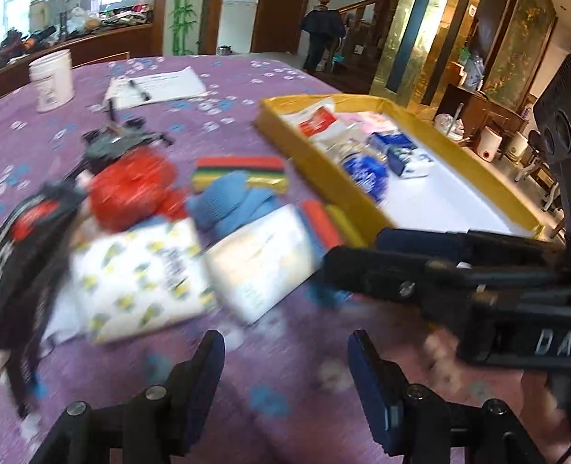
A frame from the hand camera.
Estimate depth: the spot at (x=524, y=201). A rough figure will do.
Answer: 244 cm
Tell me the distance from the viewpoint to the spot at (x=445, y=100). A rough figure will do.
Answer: 200 cm
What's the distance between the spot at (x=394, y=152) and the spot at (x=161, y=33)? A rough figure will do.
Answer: 116 cm
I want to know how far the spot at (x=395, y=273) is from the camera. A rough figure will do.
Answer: 9 cm
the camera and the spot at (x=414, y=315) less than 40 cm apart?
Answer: yes
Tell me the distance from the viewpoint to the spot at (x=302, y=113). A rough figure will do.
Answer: 35 cm
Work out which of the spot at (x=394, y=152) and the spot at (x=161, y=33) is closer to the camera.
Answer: the spot at (x=394, y=152)
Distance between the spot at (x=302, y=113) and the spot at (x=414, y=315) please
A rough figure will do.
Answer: 28 cm
